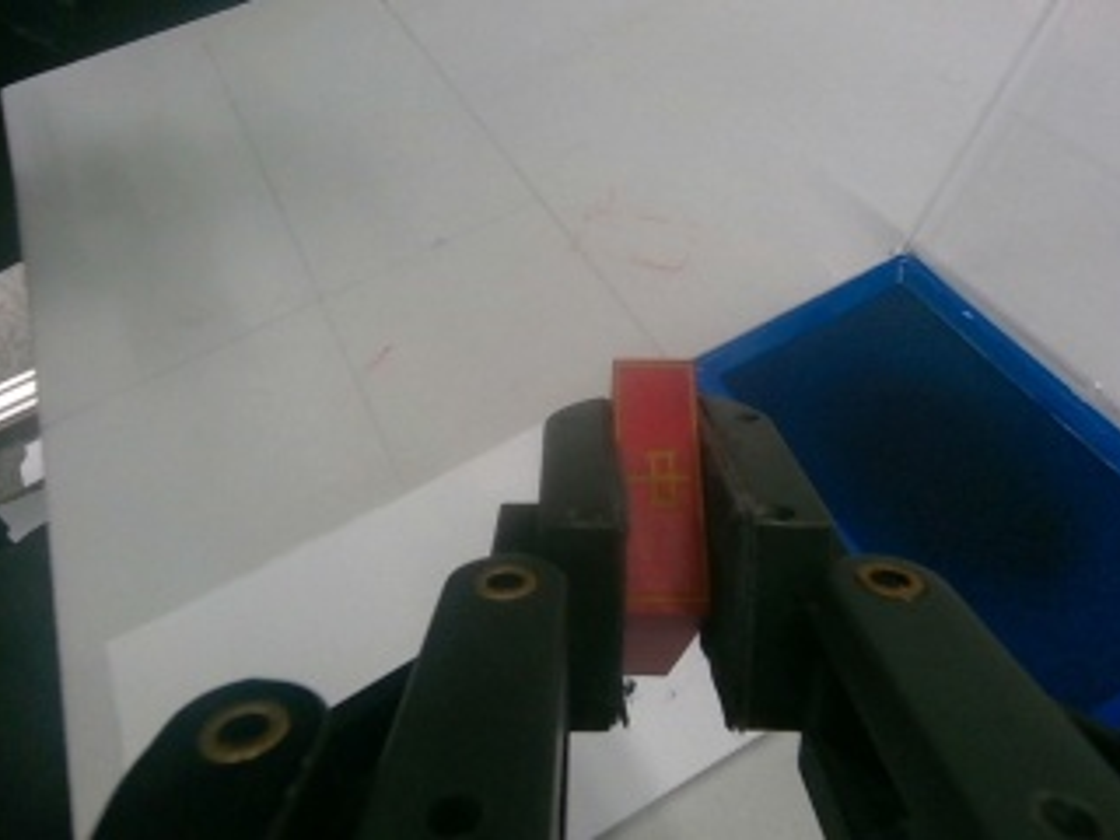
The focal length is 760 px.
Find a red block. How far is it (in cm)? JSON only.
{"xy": [652, 397], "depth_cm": 10.5}
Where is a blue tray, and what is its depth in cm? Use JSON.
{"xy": [978, 481], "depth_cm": 19.1}
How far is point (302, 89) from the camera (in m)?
0.36
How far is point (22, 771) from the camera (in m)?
0.20
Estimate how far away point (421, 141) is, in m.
0.33
